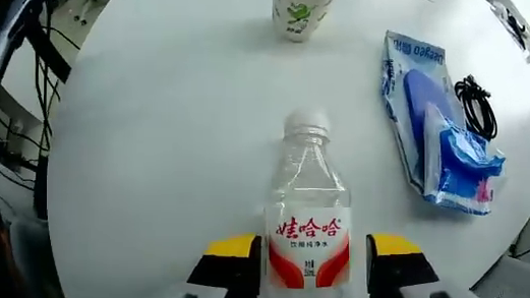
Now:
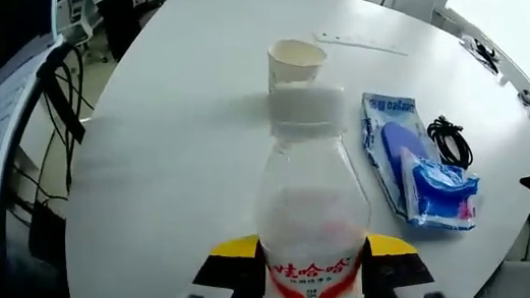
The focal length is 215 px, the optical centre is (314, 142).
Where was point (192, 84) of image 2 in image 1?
[184, 11]
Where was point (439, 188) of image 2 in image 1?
[465, 162]
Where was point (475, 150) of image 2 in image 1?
[499, 122]
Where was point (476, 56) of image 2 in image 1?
[506, 26]
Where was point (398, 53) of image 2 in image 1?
[427, 0]
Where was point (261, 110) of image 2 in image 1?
[265, 38]
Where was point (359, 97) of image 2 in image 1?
[382, 34]
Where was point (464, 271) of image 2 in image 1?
[467, 259]
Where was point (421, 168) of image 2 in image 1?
[450, 133]
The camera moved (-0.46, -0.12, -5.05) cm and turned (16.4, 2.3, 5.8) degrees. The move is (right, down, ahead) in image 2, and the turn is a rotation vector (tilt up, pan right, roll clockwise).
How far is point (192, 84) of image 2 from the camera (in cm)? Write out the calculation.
Match in image 1: (184, 11)
Lens distortion: too large to triangulate
Depth ≈ 28.3 cm
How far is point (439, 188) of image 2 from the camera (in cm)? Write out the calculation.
Match in image 1: (465, 162)
Lens distortion: too large to triangulate
Depth ≈ 21.7 cm
